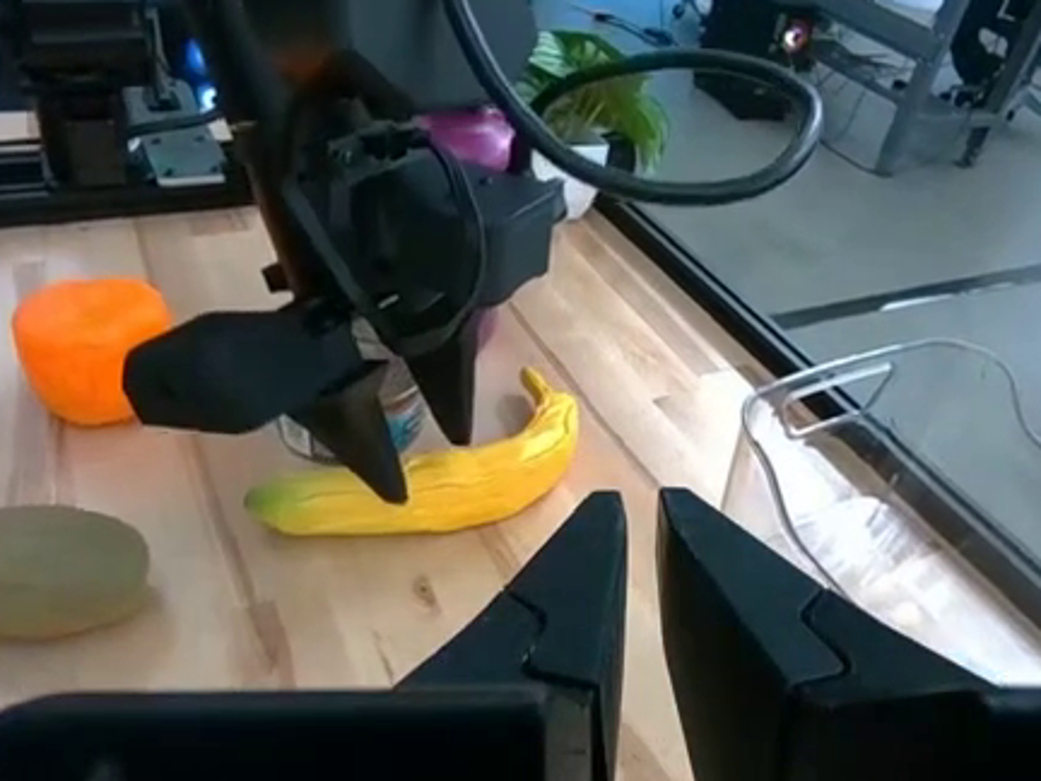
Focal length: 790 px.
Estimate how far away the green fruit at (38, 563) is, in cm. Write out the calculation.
Physical size ≈ 4.9 cm
Opposite edges: (38, 507), (38, 637)
Size in pixels = 637 - 507 = 130 px
Depth = focal length * physical size / size in pixels = 790 * 4.9 / 130 = 29.8 cm
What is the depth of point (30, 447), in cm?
37.6
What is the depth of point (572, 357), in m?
0.506
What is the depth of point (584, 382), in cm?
49.0
